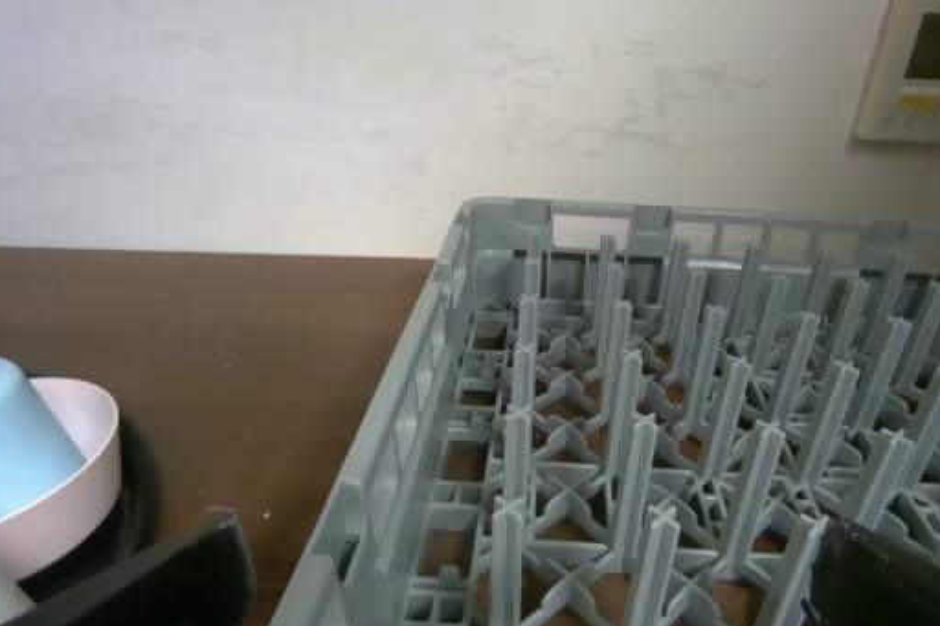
Could you estimate how far the light blue cup is from the fingertips of the gripper?
Answer: 28.3 centimetres
would 7.3 centimetres of forward travel leave the gripper short of the white bowl at (35, 535)
(Y/N)
Answer: Y
Which way is the white bowl at (35, 535), left or right of the gripper jaws?
Answer: left
